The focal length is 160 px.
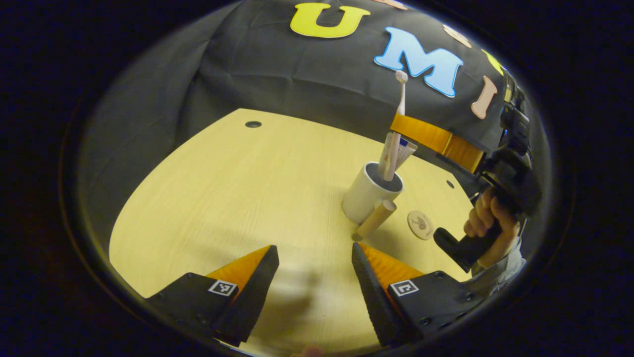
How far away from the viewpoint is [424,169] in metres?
0.615

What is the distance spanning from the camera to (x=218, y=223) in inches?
8.88

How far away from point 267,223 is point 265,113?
596 mm

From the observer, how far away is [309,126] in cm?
61.3

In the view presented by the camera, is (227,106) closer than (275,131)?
No

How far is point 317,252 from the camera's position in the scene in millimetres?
235

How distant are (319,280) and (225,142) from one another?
0.454 meters

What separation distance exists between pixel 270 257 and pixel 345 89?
2.248ft

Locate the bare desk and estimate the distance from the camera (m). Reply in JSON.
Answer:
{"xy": [208, 199], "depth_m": 0.253}

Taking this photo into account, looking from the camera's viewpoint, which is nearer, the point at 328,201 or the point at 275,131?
the point at 328,201

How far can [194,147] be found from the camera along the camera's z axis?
1.153ft

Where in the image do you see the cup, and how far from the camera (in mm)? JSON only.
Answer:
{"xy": [368, 193], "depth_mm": 261}

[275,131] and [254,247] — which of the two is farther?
[275,131]

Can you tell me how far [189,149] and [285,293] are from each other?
462 mm

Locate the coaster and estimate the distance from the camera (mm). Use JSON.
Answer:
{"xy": [420, 225], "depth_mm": 340}

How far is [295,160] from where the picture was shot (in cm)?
40.8

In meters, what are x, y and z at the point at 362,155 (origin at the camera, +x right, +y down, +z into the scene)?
(0.160, -0.107, 0.531)

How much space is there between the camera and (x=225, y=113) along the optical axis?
66.8 cm

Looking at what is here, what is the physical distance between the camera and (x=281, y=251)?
0.220 meters

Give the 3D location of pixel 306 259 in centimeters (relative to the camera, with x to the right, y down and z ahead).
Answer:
(-1.6, 13.6, 22.1)
